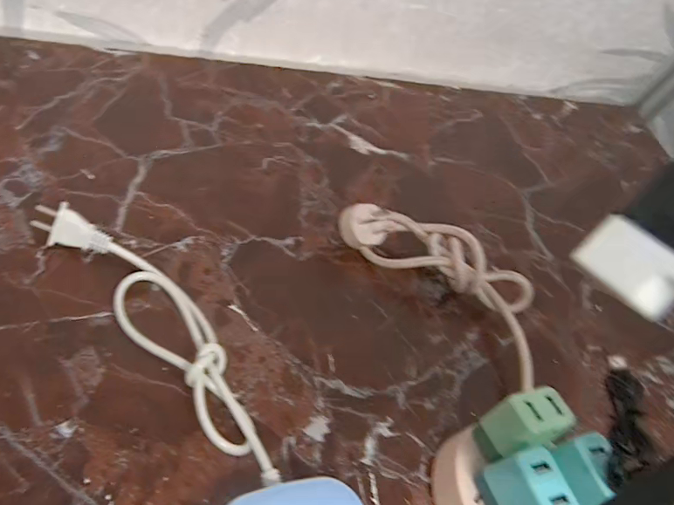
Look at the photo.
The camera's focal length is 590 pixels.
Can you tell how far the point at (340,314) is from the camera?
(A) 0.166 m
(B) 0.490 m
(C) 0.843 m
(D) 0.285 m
B
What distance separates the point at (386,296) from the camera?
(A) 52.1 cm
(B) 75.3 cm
A
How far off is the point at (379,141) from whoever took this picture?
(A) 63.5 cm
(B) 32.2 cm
A
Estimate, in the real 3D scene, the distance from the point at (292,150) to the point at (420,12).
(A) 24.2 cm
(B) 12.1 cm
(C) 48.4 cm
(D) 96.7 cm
A
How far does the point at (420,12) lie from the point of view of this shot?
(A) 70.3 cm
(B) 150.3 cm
A
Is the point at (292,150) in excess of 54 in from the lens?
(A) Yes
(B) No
B
